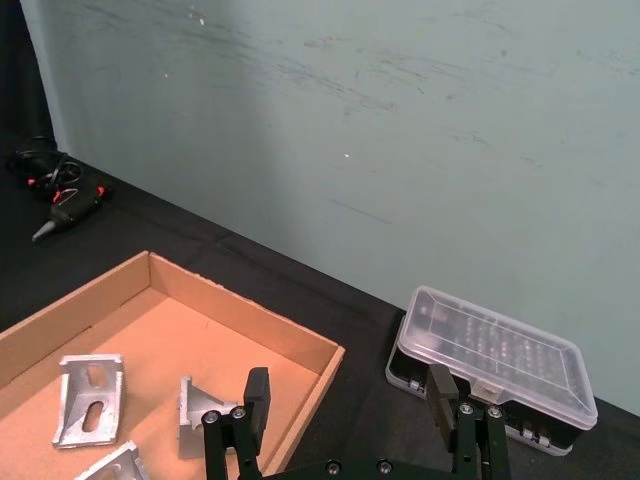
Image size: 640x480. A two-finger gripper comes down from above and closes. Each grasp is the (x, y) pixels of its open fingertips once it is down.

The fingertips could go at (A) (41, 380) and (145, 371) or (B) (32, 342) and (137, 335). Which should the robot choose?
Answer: A

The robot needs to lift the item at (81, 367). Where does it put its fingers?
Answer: [[44, 402], [139, 385]]

